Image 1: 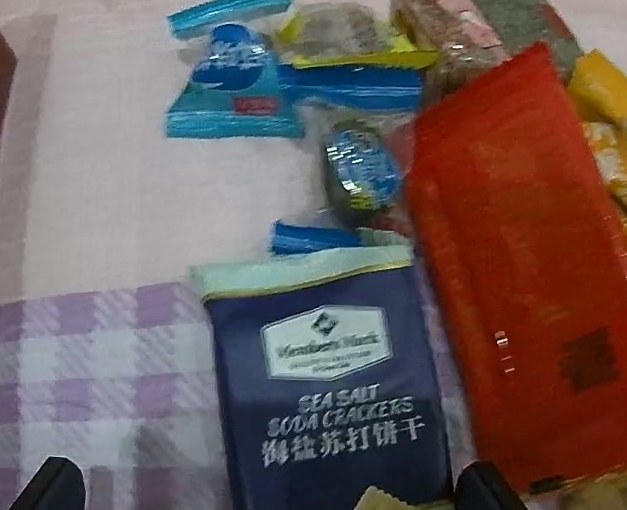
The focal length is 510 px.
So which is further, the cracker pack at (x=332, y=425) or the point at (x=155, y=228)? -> The point at (x=155, y=228).
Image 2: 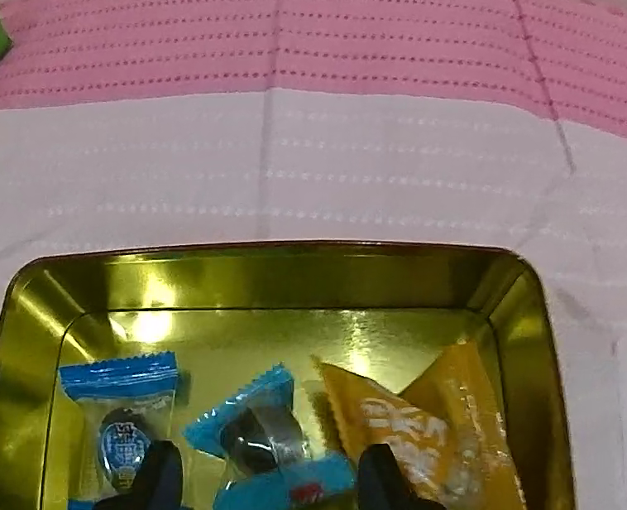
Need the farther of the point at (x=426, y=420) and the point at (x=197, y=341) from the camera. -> The point at (x=197, y=341).
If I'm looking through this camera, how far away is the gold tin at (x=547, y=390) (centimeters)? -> 13.6 centimetres.
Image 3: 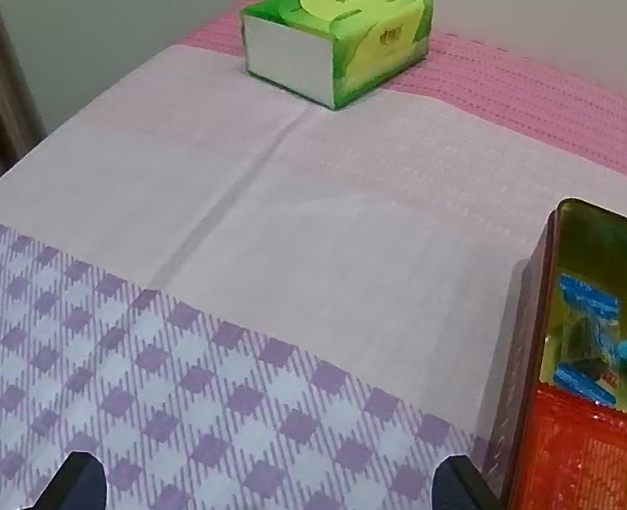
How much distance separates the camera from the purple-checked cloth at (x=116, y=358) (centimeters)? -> 21.9 centimetres.
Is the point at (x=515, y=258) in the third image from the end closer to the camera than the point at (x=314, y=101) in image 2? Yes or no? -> Yes.
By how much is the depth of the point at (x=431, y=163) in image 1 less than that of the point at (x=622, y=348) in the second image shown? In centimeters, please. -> 5.1 centimetres.
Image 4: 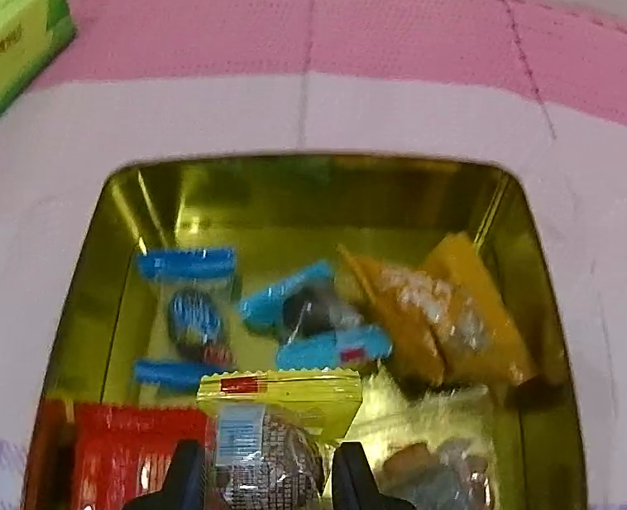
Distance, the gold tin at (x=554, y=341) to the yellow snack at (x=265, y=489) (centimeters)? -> 11.3 centimetres.
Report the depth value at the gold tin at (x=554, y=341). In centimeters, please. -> 16.2 centimetres.
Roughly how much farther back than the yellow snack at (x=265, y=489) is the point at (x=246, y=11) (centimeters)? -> 25.9 centimetres.
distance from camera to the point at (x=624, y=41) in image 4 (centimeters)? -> 35.6 centimetres.
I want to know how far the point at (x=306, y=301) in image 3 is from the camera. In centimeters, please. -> 24.2 centimetres.
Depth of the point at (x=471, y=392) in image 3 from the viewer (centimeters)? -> 21.3 centimetres.
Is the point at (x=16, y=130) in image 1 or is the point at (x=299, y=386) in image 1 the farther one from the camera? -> The point at (x=16, y=130) in image 1.
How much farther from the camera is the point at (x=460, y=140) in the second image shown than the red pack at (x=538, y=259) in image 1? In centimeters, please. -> 12.8 centimetres.
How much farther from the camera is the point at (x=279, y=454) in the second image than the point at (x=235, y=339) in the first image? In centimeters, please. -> 2.4 centimetres.
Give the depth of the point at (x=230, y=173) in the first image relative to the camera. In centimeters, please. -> 15.0 centimetres.
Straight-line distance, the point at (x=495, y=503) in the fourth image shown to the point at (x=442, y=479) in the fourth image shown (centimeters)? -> 5.1 centimetres.
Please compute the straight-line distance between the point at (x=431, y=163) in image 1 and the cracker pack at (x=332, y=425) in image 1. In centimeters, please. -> 7.3 centimetres.
